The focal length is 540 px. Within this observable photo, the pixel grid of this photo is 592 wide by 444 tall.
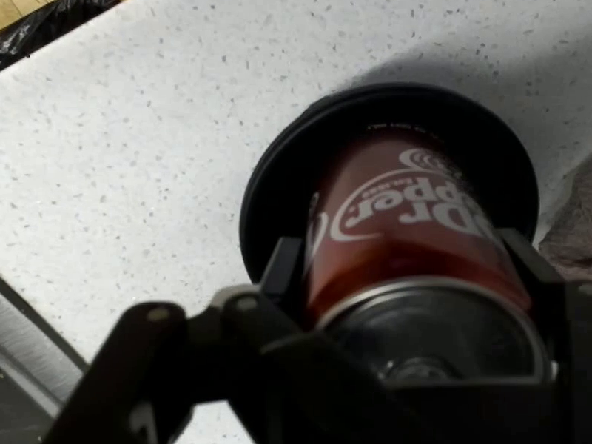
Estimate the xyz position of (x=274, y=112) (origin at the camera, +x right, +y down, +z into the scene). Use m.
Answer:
(-0.010, -0.052, 0.255)

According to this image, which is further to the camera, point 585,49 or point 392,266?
point 585,49

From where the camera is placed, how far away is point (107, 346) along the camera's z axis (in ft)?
0.35

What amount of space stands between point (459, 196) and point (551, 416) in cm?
7.4

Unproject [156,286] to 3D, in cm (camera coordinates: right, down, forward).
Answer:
(-7.8, 3.6, 30.3)

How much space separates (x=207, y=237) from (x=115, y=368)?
0.622 ft

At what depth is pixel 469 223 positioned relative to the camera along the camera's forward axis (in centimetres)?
14.1

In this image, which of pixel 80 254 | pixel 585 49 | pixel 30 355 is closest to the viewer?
pixel 585 49

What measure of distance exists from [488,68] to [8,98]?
0.722ft

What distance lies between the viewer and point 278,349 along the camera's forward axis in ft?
0.32

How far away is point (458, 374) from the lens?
12.3 centimetres

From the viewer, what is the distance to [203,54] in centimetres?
24.0

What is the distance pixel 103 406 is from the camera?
0.09 m

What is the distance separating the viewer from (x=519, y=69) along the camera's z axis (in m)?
0.25

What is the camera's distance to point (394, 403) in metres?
0.08

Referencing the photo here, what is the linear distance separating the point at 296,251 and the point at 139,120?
0.14 meters

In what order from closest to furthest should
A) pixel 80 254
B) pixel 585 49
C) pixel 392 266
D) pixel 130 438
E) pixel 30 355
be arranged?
pixel 130 438 < pixel 392 266 < pixel 585 49 < pixel 80 254 < pixel 30 355

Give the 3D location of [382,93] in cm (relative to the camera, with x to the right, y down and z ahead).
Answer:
(3.1, -4.6, 19.5)

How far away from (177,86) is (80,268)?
118 mm

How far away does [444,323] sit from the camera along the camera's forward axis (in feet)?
0.40

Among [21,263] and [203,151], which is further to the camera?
[21,263]

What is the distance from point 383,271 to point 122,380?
0.06 metres
